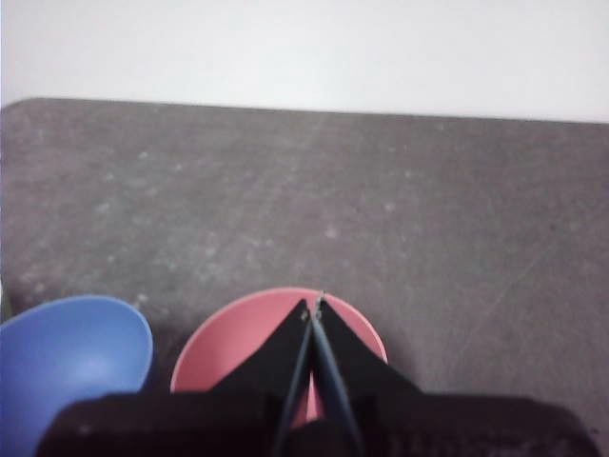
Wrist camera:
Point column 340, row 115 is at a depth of 779 mm.
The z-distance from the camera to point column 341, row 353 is 94 mm.
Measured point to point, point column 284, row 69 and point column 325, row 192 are 304 mm apart.
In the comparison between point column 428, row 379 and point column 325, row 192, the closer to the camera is point column 428, row 379.
